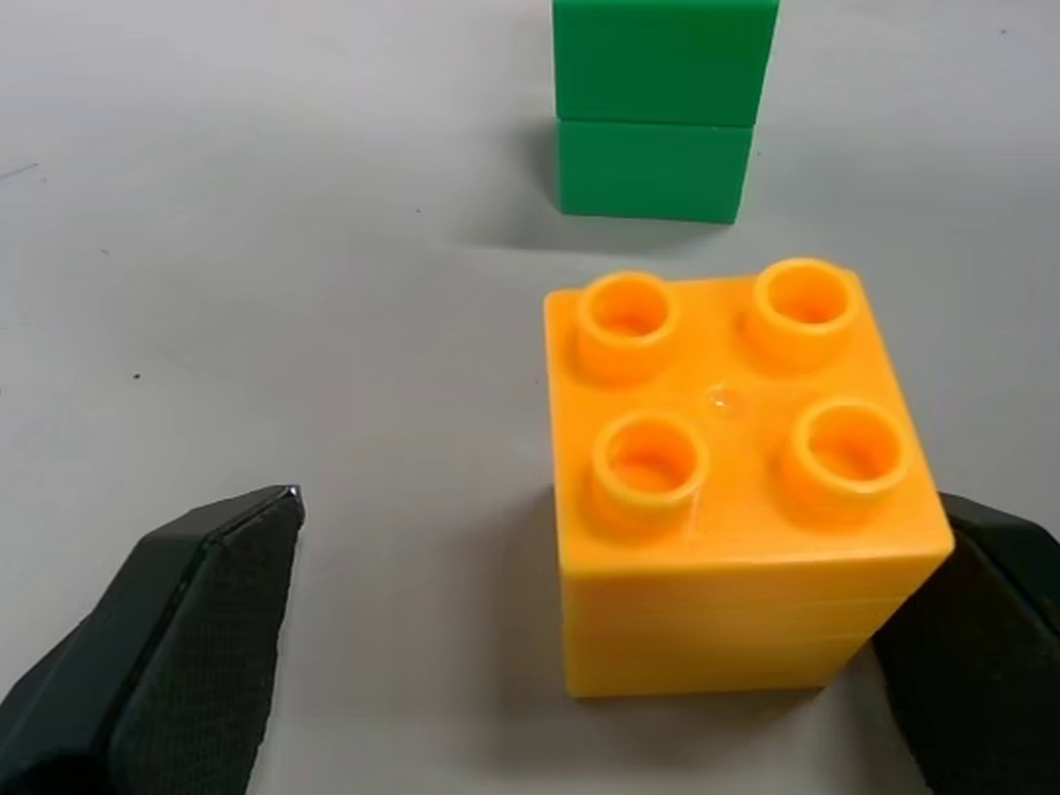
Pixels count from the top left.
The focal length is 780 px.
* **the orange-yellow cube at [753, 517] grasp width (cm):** 3.3
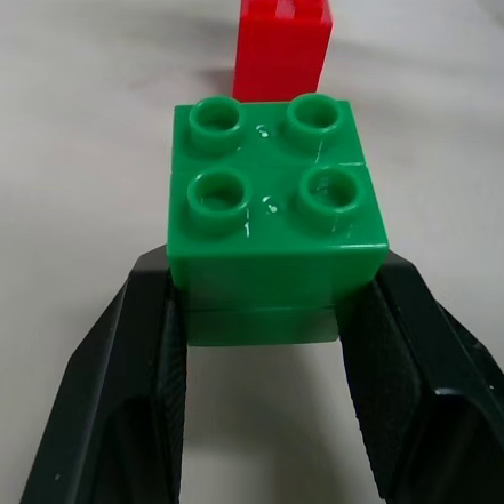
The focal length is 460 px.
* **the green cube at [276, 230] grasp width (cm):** 3.3
